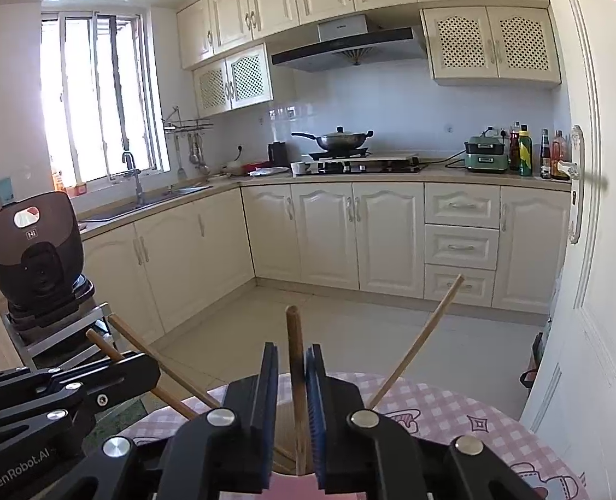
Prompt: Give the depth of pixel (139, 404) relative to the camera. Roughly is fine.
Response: 3 ft

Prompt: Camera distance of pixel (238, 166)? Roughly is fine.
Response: 9 ft

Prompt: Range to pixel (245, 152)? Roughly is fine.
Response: 9 ft

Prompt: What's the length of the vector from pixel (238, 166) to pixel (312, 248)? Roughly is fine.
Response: 3 ft

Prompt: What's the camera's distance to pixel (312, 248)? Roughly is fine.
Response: 7 ft

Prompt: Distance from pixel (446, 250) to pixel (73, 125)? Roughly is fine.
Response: 8 ft

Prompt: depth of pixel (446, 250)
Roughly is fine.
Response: 6 ft

